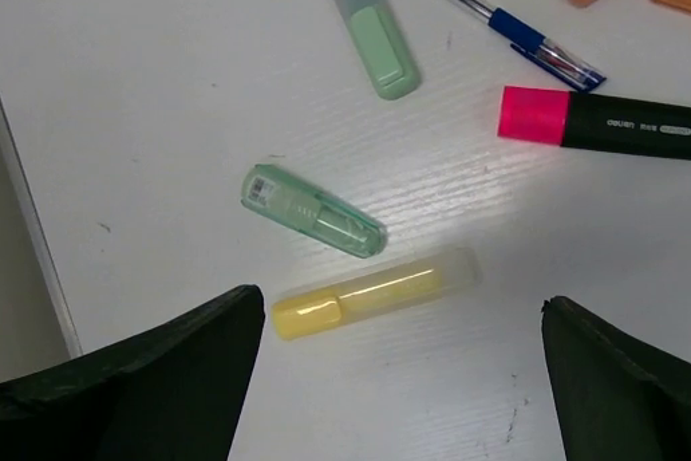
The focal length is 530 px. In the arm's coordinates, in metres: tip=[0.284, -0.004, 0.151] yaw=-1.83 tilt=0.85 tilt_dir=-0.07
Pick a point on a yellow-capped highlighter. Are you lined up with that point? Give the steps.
Yellow-capped highlighter: at (418, 282)
Spot straight below the gripper: (462, 262)
Gap right in the image ≈ -0.023 m
Gap up in the image ≈ -0.011 m
Image right, in the arm's axes = (cos(yaw), sin(yaw)) = (cos(-1.83), sin(-1.83)) = (-0.256, -0.967)
Image up, in the arm's axes = (-sin(yaw), cos(yaw)) = (0.967, -0.256)
Move = gap right × image right + gap up × image up = -0.023 × (-0.256, -0.967) + (-0.011) × (0.967, -0.256) = (-0.005, 0.025) m
Target = tip + move = (0.284, -0.004) + (-0.005, 0.025) = (0.279, 0.021) m
Length of the move = √((-0.005)² + 0.025²) = 0.025 m
Lined up (within 0.02 m)? 0.025 ≥ 0.02, so no
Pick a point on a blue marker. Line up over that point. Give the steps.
Blue marker: at (544, 51)
Spot straight below the gripper: (462, 262)
Gap right in the image ≈ 0.041 m
Gap up in the image ≈ 0.107 m
Image right, in the arm's axes = (cos(yaw), sin(yaw)) = (cos(-1.83), sin(-1.83)) = (-0.256, -0.967)
Image up, in the arm's axes = (-sin(yaw), cos(yaw)) = (0.967, -0.256)
Move = gap right × image right + gap up × image up = 0.041 × (-0.256, -0.967) + 0.107 × (0.967, -0.256) = (0.093, -0.067) m
Target = tip + move = (0.284, -0.004) + (0.093, -0.067) = (0.377, -0.071) m
Length of the move = √(0.093² + (-0.067)²) = 0.115 m
Lined up already (within 0.02 m)? 0.115 ≥ 0.02, so no
